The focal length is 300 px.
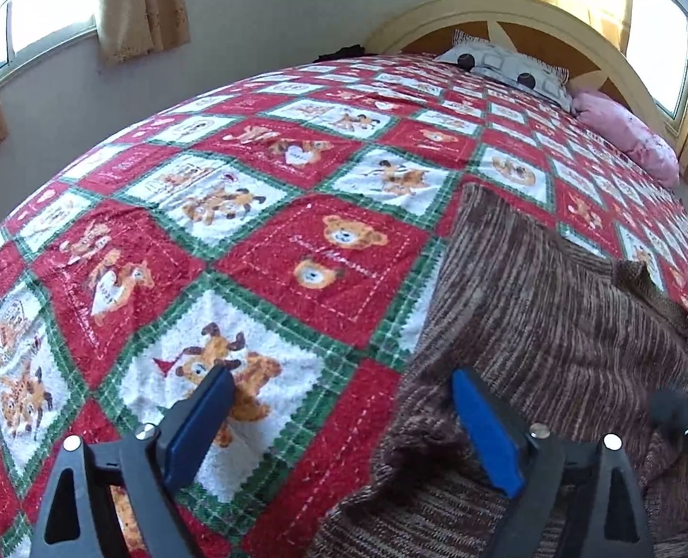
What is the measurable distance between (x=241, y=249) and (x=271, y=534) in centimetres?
14.0

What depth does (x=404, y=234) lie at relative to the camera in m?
0.176

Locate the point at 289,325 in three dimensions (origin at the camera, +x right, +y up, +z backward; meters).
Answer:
(-0.024, -0.021, -0.128)

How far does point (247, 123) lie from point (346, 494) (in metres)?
0.339

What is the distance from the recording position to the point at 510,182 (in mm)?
231

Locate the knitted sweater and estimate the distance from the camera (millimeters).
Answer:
[556, 309], 128 millimeters

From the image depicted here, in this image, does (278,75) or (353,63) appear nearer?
(278,75)

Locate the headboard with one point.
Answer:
(517, 16)

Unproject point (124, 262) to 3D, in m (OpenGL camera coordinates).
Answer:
(-0.133, 0.011, -0.142)

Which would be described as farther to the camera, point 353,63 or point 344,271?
point 353,63

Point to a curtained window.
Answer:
(42, 16)

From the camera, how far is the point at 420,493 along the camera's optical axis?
0.080m

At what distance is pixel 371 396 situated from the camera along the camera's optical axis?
11.0cm

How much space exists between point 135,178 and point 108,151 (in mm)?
138

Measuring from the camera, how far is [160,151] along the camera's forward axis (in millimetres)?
242

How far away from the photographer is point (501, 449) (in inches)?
2.58

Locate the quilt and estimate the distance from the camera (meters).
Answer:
(263, 232), 0.170 meters

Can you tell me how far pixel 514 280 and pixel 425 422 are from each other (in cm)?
9.0

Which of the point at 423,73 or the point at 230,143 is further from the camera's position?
the point at 423,73

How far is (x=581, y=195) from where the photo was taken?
0.243 metres

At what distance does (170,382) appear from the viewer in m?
0.103
